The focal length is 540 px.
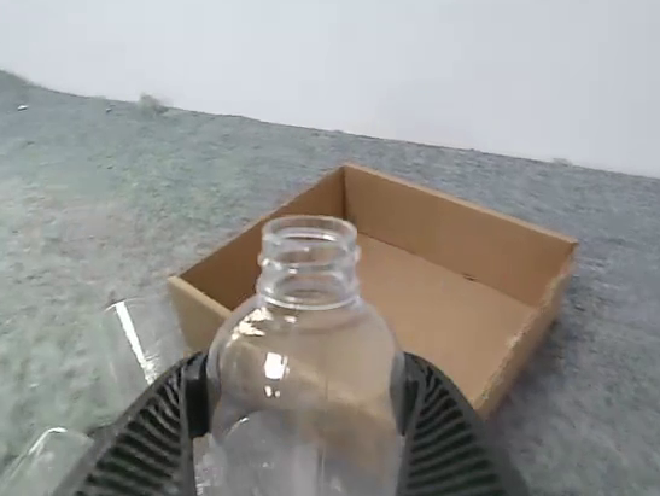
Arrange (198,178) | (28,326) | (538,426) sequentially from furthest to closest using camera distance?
1. (198,178)
2. (28,326)
3. (538,426)

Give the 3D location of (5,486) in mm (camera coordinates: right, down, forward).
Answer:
(-148, 109, 246)

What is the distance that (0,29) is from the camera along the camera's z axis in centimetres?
73.2

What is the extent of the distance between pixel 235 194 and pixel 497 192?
0.218 m

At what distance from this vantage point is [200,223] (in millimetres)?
434

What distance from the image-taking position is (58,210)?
462 millimetres

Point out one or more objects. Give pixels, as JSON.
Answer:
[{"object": "cardboard box", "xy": [414, 267]}, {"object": "clear bottle", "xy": [301, 363]}]

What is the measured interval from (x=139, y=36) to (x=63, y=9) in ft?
0.344

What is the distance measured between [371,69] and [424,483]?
488mm

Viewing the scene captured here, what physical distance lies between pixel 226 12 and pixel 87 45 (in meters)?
0.223

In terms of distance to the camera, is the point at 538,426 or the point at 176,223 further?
the point at 176,223

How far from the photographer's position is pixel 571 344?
29.0 centimetres

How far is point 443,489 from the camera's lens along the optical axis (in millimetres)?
86

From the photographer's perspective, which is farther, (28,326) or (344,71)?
(344,71)

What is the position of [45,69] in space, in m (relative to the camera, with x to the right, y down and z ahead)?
(-0.384, -0.241, 0.740)

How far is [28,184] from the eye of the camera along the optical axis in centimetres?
50.4

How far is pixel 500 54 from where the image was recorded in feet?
1.520

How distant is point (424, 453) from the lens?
9.3 centimetres
